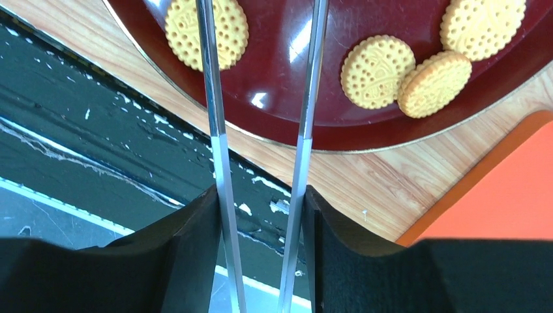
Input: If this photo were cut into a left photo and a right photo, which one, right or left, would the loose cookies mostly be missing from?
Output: left
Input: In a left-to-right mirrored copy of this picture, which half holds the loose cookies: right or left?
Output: left
